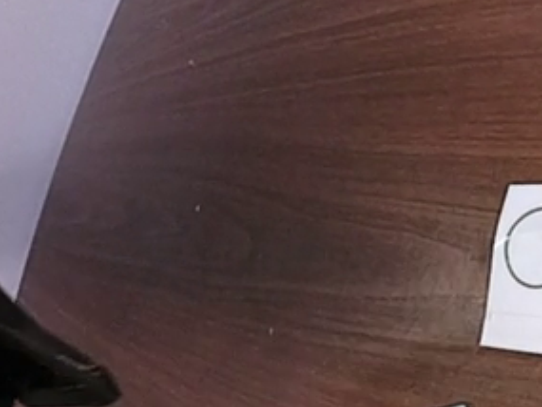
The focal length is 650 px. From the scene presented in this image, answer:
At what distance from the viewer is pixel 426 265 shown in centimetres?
27.4

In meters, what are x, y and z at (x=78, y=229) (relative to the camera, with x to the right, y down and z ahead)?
(-0.188, 0.026, 0.612)

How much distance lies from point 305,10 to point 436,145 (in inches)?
6.81

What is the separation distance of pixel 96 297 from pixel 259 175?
22.1 cm

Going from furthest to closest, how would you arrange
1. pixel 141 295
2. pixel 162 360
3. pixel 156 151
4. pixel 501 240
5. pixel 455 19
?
pixel 156 151 > pixel 141 295 > pixel 162 360 > pixel 455 19 > pixel 501 240

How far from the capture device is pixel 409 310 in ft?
0.90

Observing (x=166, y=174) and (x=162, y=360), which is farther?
(x=166, y=174)

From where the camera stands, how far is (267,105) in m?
0.42

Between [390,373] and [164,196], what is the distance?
0.27 m

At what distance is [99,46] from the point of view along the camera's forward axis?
30.13 inches

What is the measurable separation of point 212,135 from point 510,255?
10.46 inches

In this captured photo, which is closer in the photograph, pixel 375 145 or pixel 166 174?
pixel 375 145

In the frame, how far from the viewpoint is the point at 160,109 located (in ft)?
1.81

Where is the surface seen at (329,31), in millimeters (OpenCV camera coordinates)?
(35, -107, 390)

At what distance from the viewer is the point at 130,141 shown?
0.58 m

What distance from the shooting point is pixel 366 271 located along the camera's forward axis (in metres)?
0.30

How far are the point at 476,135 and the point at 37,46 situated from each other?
659mm

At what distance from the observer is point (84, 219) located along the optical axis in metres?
0.61

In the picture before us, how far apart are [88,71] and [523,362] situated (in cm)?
72.1

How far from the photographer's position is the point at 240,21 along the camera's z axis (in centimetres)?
48.7

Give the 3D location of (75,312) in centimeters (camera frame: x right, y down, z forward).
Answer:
(-17.8, 9.8, 56.2)

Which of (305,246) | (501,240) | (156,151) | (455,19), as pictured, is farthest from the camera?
(156,151)

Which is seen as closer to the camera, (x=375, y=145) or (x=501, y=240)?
(x=501, y=240)
